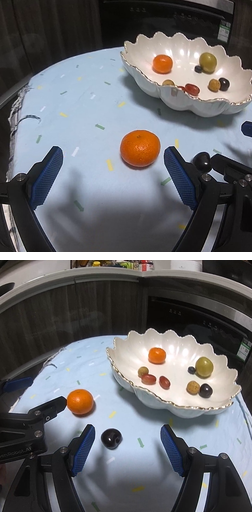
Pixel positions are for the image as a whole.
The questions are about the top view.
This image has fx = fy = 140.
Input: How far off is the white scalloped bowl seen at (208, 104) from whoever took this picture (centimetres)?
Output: From the lens, the white scalloped bowl seen at (208, 104) is about 15.0 centimeters away.
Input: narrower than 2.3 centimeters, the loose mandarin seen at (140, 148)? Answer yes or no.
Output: no
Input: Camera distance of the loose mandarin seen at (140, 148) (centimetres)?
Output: The loose mandarin seen at (140, 148) appears at a camera distance of 14.7 centimeters.
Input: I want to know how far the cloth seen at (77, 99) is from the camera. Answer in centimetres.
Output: The cloth seen at (77, 99) is at a depth of 25.9 centimeters.
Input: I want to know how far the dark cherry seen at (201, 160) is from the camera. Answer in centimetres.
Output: Seen from the camera, the dark cherry seen at (201, 160) lies at a depth of 13.9 centimeters.
